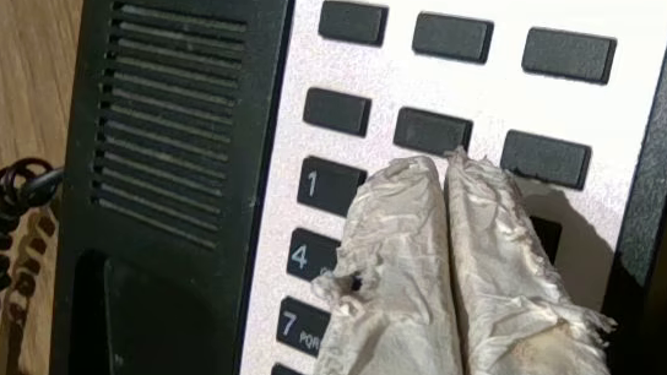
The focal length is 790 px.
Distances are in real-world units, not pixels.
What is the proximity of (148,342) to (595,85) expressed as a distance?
127mm

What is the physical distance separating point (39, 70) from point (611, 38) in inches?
8.54

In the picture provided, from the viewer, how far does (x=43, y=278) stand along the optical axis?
26.9 centimetres

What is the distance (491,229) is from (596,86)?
36 millimetres

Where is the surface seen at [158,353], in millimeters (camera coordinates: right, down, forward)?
(-43, 42, 196)

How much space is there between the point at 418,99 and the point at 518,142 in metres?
0.02

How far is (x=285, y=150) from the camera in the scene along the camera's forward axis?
15.9 cm

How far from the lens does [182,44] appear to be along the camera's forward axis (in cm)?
17.4

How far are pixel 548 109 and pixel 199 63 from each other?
7.9 centimetres

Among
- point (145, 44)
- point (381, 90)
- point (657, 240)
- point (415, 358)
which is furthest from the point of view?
point (145, 44)

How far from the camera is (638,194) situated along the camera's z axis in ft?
0.39

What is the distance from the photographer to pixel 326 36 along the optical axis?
151mm

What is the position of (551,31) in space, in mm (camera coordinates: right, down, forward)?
(35, -25, 126)

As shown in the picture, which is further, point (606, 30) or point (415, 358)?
point (606, 30)

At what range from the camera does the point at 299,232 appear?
156 millimetres

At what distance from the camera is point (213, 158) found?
0.559 feet

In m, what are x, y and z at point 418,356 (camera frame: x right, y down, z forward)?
(0.009, 0.019, 0.085)

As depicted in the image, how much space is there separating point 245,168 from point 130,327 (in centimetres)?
6.5

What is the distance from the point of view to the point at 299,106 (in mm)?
156

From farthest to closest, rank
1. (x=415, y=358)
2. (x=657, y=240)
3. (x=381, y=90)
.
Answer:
(x=381, y=90)
(x=657, y=240)
(x=415, y=358)

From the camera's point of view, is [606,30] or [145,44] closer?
[606,30]

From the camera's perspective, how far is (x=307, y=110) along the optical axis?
154mm

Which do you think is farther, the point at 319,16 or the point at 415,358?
the point at 319,16
